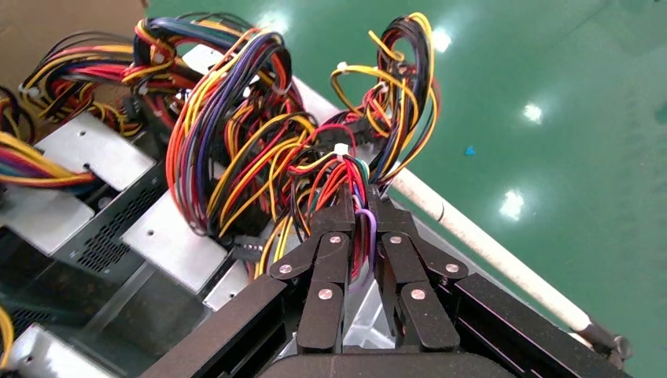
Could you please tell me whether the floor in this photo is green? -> Yes, the floor is green.
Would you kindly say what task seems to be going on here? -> The gripper seems to be grasping or picking up a bundle of cables.
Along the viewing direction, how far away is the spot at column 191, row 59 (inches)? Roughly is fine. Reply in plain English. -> In this image, the depth of the spot at column 191, row 59 is roughly 10 inches.
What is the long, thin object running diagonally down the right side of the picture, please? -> A white pipe or rail
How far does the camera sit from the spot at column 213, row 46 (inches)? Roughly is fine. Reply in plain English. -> Relative to the camera, the spot at column 213, row 46 sits at a depth of 8 inches.
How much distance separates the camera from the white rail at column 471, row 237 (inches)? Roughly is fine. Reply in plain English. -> The depth of the white rail at column 471, row 237 is 18 inches.
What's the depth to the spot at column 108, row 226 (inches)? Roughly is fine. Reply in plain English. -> The range from the camera to the spot at column 108, row 226 is 10 inches.
